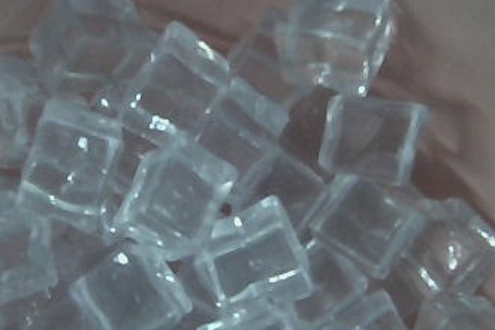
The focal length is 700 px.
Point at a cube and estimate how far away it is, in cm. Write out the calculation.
Location: (130, 297)
Edge pixels: (91, 325), (169, 272)
Size in pixels = √((169 − 91)² + (325 − 272)²) = 94 px
Real size ≈ 2.3 cm
Depth = focal length × real size / size in pixels = 700 × 2.3 / 94 = 17.1 cm
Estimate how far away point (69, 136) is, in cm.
17.3
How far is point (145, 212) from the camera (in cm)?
17.5
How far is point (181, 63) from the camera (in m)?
0.180
